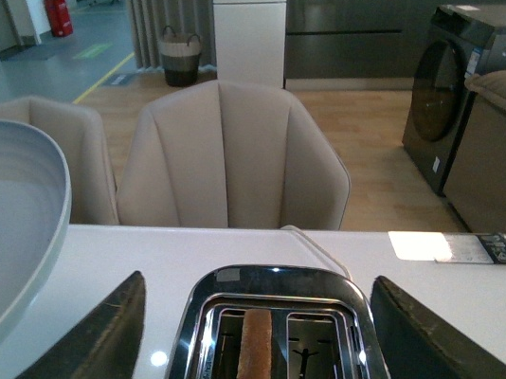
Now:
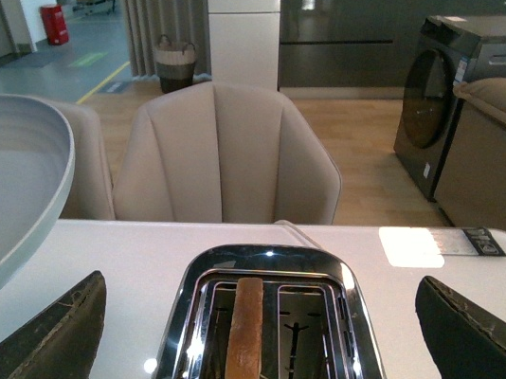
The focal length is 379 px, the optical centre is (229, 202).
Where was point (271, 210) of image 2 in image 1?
[278, 213]
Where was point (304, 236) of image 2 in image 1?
[312, 243]
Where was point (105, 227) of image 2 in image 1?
[110, 233]
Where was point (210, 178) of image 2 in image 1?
[216, 179]
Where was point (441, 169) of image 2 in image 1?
[451, 163]
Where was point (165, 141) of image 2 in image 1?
[169, 143]
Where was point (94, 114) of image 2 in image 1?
[96, 115]
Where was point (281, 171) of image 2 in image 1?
[288, 173]
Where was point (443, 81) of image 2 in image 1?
[455, 72]
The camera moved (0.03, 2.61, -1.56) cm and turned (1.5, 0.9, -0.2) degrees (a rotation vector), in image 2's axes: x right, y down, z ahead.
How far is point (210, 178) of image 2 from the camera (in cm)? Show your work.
Same point in image 1: (216, 179)
Lens distortion: small
Corrected for the turn = (216, 179) rotated by (-1.5, -0.9, 0.2) degrees = (210, 189)
Parallax in y = 189 - 178 = 11 px
Pixels from centre = 189 - 202 = -13 px
Depth = (focal length * move down - pixels from centre * move ahead) / parallax = (379 * 2.61 - (-13) * (-1.56)) / 11 = (989.19 - 20.28) / 11 = 968.91 / 11 = 88.1 cm
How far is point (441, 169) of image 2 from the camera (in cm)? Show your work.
Same point in image 1: (451, 163)
Lens distortion: small
Corrected for the turn = (451, 163) rotated by (-1.5, -0.9, 0.2) degrees = (443, 174)
Parallax in y = 174 - 169 = 5 px, too small to triangulate
Depth by eye ≈ 190.1 cm
